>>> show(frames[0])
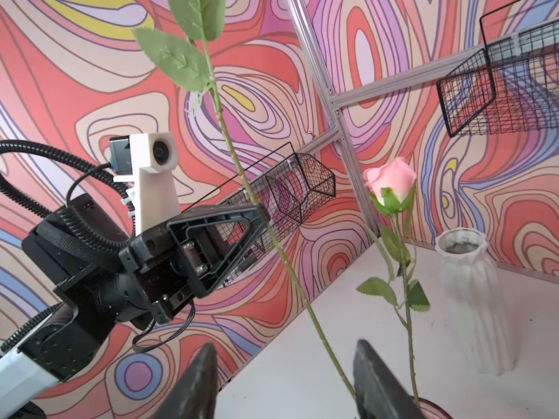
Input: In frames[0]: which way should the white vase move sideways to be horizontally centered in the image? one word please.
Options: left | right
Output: left
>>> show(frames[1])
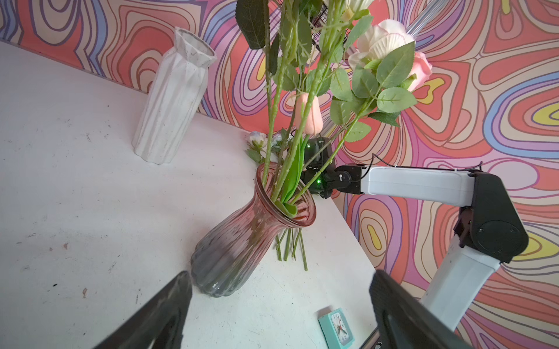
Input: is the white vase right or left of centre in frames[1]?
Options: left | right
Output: left
